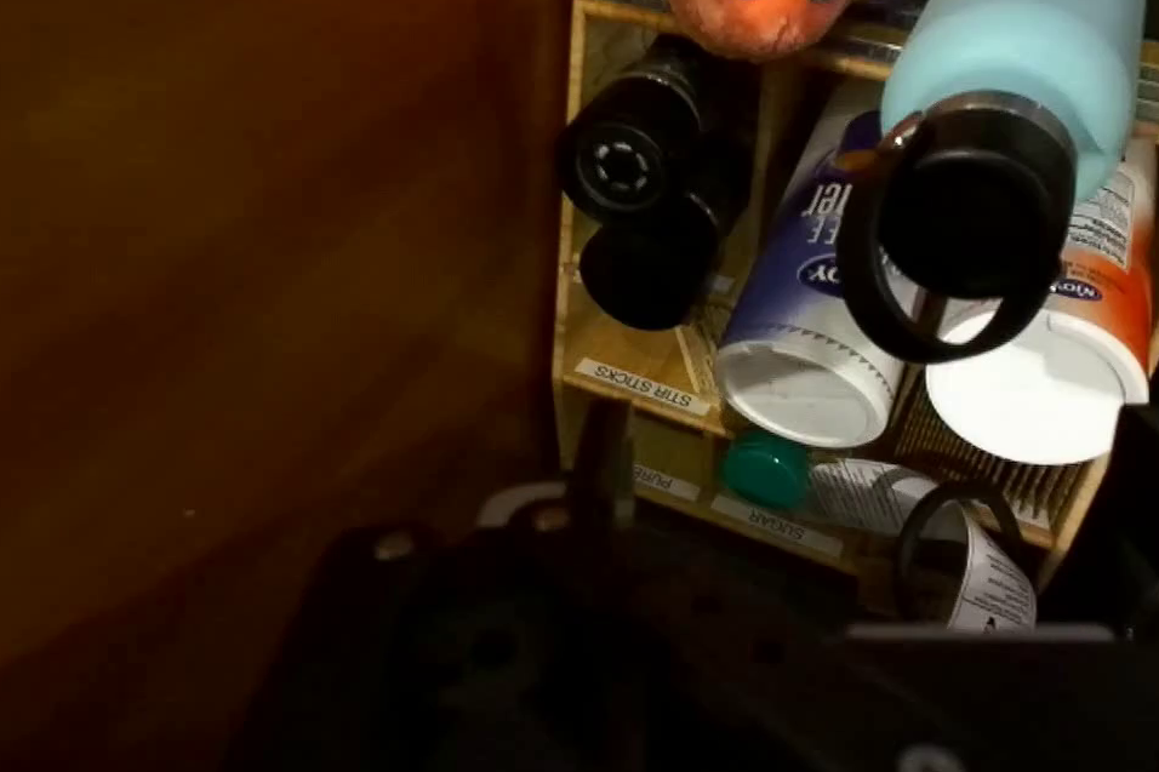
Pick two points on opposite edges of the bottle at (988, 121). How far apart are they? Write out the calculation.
Physical span ~ 7.2 cm
Opposite edges: (884, 92), (1118, 158)
Span in pixels = sqrt((1118 - 884)**2 + (158 - 92)**2) = 243 px
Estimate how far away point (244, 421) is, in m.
0.30
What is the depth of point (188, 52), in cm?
23.9
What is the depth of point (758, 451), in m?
0.43
